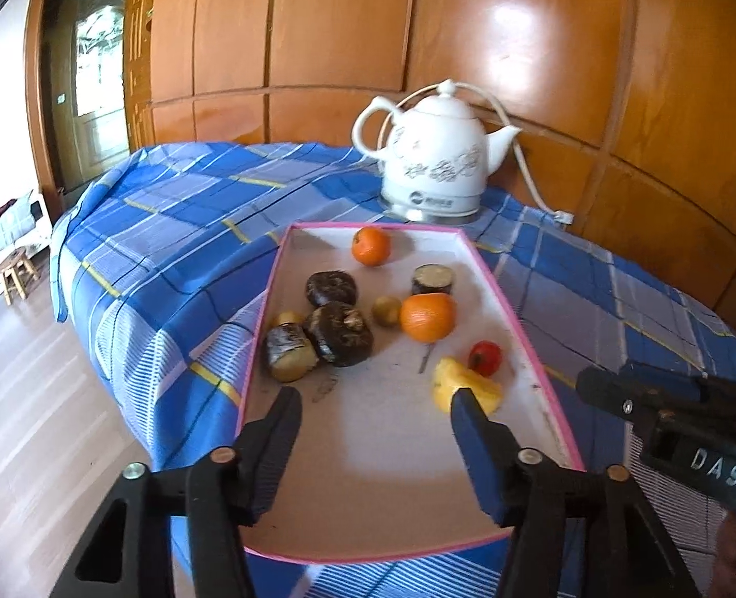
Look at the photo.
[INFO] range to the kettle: 36.0 cm
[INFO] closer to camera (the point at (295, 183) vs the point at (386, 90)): the point at (295, 183)
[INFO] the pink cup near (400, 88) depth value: not in view
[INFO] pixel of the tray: (446, 483)
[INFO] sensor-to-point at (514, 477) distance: 6.7 cm
